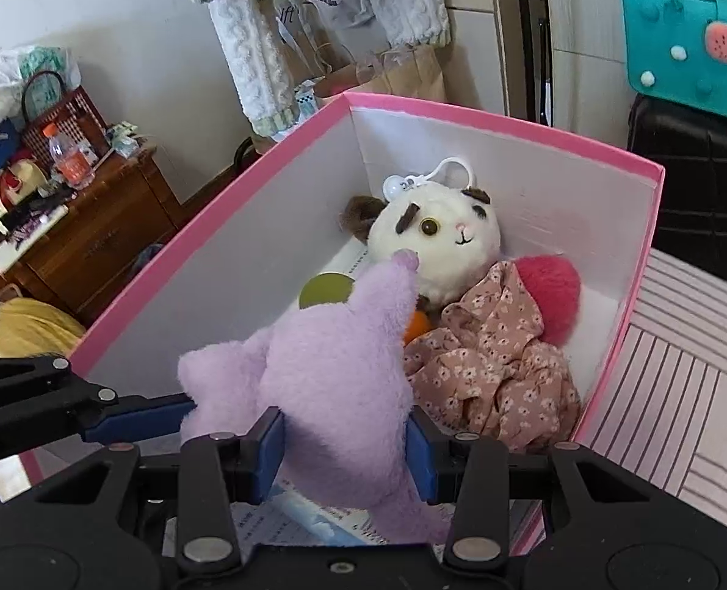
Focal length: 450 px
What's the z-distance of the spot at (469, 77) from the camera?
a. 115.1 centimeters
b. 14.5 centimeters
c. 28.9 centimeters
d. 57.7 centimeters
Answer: a
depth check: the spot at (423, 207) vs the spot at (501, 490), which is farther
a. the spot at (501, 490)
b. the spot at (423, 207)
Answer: b
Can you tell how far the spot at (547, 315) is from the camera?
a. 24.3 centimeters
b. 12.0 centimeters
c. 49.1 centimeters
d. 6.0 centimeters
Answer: a
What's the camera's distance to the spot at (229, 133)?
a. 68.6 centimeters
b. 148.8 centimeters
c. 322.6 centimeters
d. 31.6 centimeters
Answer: b
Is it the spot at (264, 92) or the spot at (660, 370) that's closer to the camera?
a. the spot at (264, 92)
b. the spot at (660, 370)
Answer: b
